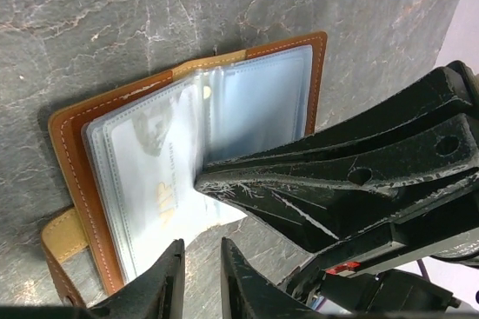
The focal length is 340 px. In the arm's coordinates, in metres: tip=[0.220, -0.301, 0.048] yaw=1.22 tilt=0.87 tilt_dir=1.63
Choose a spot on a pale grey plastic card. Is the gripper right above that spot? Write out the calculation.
Pale grey plastic card: at (149, 146)
Where the gripper would land: (152, 219)
Error right in the picture ≈ 0.001 m
Error up in the picture ≈ 0.039 m
Picture right, in the arm's axes = (cos(yaw), sin(yaw)) = (cos(1.22), sin(1.22)) = (0.344, 0.939)
Picture up, in the arm's axes = (-sin(yaw), cos(yaw)) = (-0.939, 0.344)
Move = error right × picture right + error up × picture up = 0.001 × (0.344, 0.939) + 0.039 × (-0.939, 0.344) = (-0.036, 0.014) m
New position = tip + move = (0.220, -0.301) + (-0.036, 0.014) = (0.184, -0.287) m
Length of the move = √((-0.036)² + 0.014²) = 0.039 m
Lined up (within 0.02 m)? 0.039 ≥ 0.02, so no
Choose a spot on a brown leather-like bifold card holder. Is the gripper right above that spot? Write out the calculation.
Brown leather-like bifold card holder: at (83, 226)
Where the gripper would land: (152, 219)
Error right in the picture ≈ -0.033 m
Error up in the picture ≈ 0.012 m (measured parallel to the ground, though from here the point appears below the landing spot)
Picture right, in the arm's axes = (cos(yaw), sin(yaw)) = (cos(1.22), sin(1.22)) = (0.344, 0.939)
Picture up, in the arm's axes = (-sin(yaw), cos(yaw)) = (-0.939, 0.344)
Move = error right × picture right + error up × picture up = -0.033 × (0.344, 0.939) + 0.012 × (-0.939, 0.344) = (-0.023, -0.027) m
New position = tip + move = (0.220, -0.301) + (-0.023, -0.027) = (0.197, -0.328) m
Length of the move = √((-0.023)² + (-0.027)²) = 0.035 m
Lined up (within 0.02 m)? 0.035 ≥ 0.02, so no
